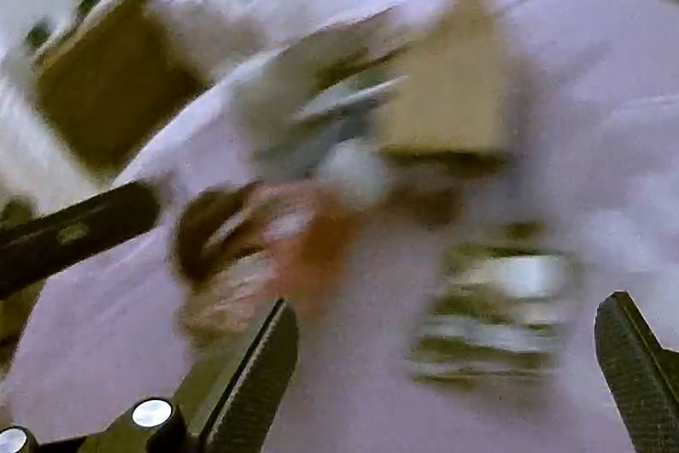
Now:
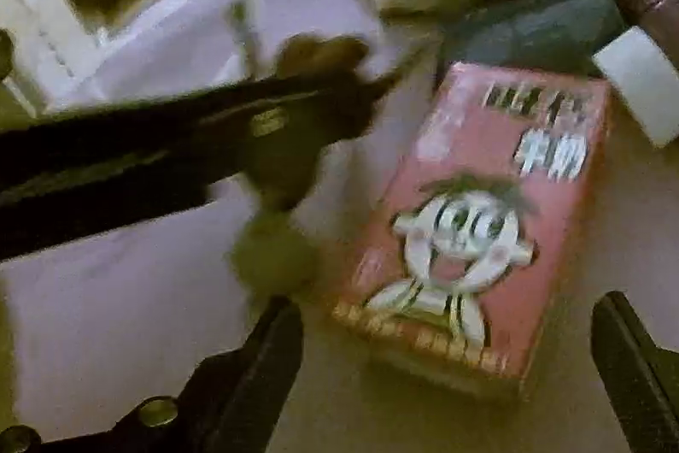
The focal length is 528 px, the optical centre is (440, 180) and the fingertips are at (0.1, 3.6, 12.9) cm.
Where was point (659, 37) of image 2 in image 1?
[371, 138]
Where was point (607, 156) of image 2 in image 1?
[343, 223]
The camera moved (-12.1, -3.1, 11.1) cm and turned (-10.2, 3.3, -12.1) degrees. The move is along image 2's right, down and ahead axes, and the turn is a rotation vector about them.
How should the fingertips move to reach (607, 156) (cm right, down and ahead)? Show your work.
Same point in image 1: (343, 223)
Lens distortion: small
With the camera's turn undone = (343, 223) rotated by (10.2, -3.3, 12.1) degrees = (314, 104)
Shift in x = 314 - 607 = -293 px
Pixels from centre = 314 - 440 = -126 px
Depth = (focal length * move right - pixels from centre * move ahead) / shift = (528 * (-12.1) - (-126) * 11.1) / (-293) = (-6388.8 - (-1398.6)) / (-293) = -4990.2 / (-293) = 17.0 cm
Right of the camera ~ 5.6 cm
Down from the camera ~ -0.8 cm
Offset = (right, down, depth) - fingertips = (5.6, -0.8, 17.0) - (0.1, 3.6, 12.9) = (5.5, -4.4, 4.1) cm
Between the fingers? no
